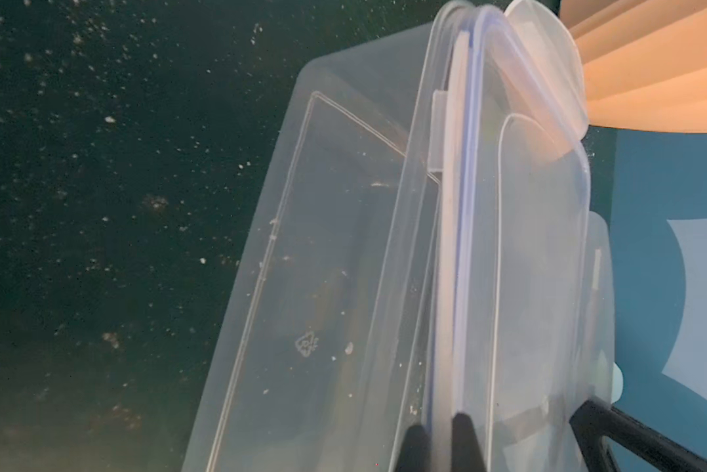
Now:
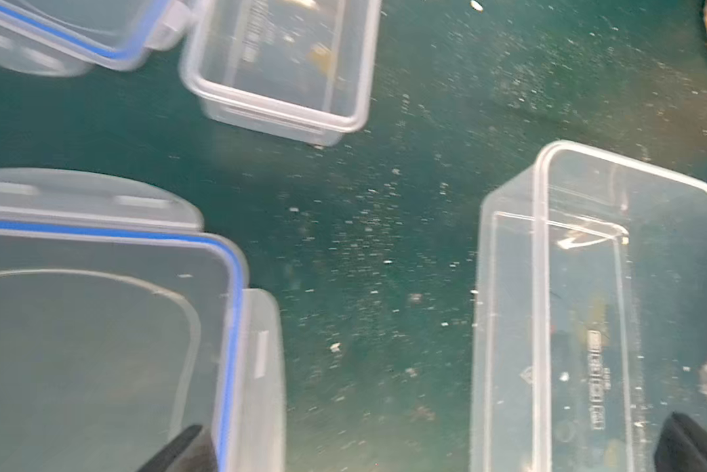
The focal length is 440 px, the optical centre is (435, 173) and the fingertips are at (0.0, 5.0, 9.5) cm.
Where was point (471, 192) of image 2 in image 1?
[295, 51]
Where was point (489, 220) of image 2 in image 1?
[303, 101]
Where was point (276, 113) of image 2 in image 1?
out of view
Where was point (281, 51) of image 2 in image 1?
out of view
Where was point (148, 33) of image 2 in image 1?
out of view
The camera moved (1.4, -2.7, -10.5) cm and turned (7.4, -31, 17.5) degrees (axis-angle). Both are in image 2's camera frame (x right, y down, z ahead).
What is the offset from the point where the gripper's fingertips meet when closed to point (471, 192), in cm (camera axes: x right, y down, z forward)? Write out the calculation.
Same point in image 1: (295, 51)
Lens distortion: small, but non-square pixels can throw off triangulation
Estimated depth: about 29.6 cm
Right of the camera = (x - centre x) * depth / focal length = (471 - 435) * 29.6 / 440 = 2.4 cm
Down from the camera = (y - centre y) * depth / focal length = (192 - 173) * 29.6 / 440 = 1.3 cm
Offset = (right, down, depth) - fingertips = (2.4, 1.3, 29.6) - (0.0, 5.0, 9.5) = (2.4, -3.7, 20.1) cm
If I closed now, would that point be between the fingertips? no
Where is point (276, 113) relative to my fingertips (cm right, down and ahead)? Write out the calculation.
Same point in image 1: out of view, so can't triangulate
Estimated depth: about 21.4 cm
Right of the camera: about -7.7 cm
Down from the camera: about -2.7 cm
Offset = (right, down, depth) - fingertips = (-7.7, -2.7, 21.4) - (0.0, 5.0, 9.5) = (-7.7, -7.7, 11.9) cm
If I closed now, would that point be between the fingertips? no
